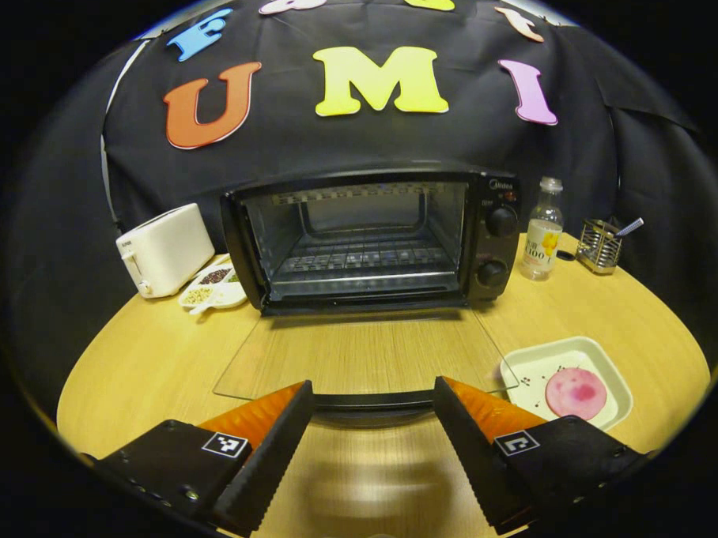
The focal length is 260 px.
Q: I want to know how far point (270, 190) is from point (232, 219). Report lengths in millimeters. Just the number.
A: 60
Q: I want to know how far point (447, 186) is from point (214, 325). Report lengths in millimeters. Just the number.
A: 363
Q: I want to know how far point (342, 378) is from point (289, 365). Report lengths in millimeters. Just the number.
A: 63
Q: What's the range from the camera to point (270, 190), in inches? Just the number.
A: 8.9
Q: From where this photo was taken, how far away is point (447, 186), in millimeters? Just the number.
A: 221
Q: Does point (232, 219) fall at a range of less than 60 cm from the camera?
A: yes
